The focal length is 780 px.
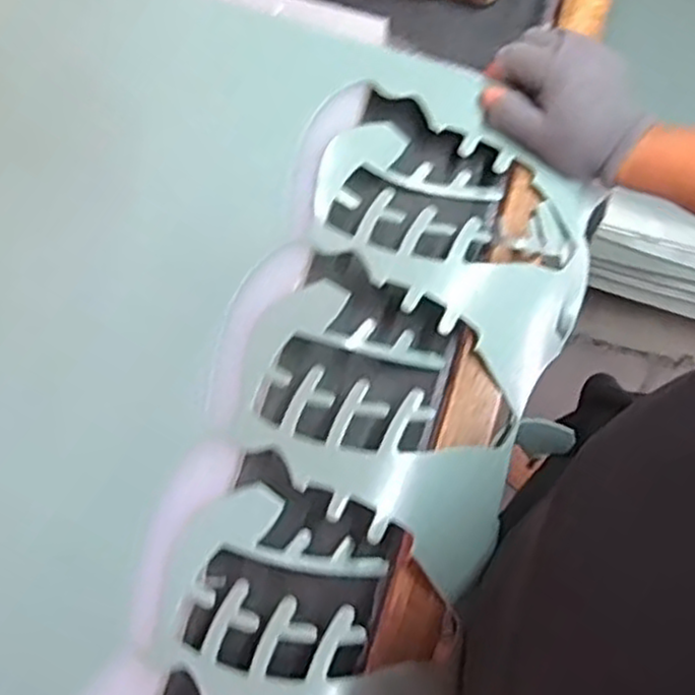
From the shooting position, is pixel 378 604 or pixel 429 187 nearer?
pixel 378 604

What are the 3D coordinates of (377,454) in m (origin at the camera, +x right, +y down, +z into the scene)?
(0.019, 0.062, 0.457)

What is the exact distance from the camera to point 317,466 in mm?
458

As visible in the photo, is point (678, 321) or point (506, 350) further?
point (678, 321)

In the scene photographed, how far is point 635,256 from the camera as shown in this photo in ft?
3.925

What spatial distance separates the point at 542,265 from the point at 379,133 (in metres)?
0.146

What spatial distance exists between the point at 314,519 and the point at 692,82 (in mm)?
1755

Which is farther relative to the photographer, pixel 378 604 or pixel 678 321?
pixel 678 321

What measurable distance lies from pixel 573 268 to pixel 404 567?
0.226 meters

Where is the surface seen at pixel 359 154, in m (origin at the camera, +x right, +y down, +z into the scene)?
(0.009, -0.131, 0.526)

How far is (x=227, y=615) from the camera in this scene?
0.449 meters

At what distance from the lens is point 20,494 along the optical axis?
63.3 cm

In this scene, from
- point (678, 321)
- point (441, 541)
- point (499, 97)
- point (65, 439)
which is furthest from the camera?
point (678, 321)

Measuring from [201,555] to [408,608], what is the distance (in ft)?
0.405

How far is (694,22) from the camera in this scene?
1717 millimetres

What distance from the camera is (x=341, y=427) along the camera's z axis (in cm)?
46.4

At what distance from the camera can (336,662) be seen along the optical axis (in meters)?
0.437

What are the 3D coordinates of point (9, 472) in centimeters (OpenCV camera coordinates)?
(-25.8, 9.6, 63.6)

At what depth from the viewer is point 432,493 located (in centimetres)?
45.7

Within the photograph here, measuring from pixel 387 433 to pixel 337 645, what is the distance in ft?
0.388

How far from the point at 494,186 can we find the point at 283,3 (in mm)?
200

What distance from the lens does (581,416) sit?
20.65 inches

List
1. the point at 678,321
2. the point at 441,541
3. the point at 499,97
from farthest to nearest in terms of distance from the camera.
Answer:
the point at 678,321 → the point at 499,97 → the point at 441,541
